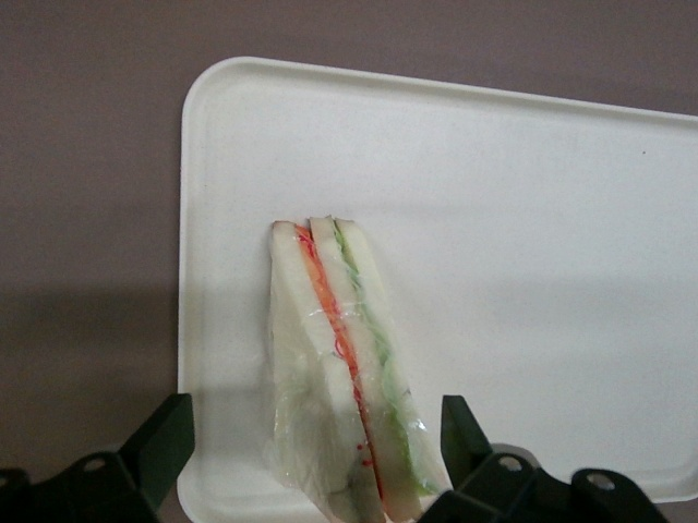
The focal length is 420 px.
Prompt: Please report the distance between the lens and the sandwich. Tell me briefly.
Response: Depth: 0.185 meters.

